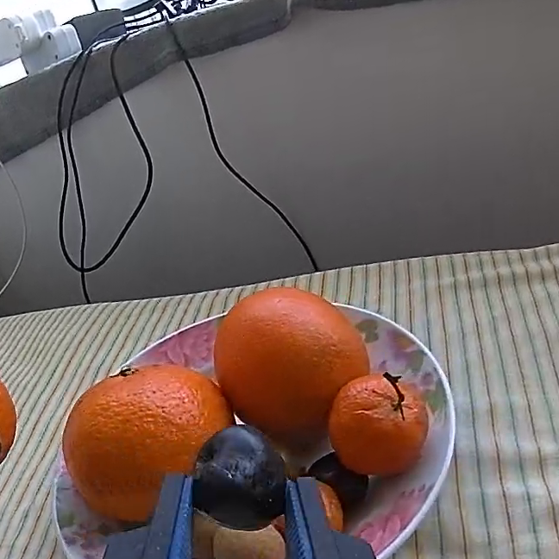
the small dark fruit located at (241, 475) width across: 21 mm.
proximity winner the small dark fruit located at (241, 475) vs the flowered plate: The small dark fruit.
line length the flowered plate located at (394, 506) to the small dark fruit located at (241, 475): 84 mm.
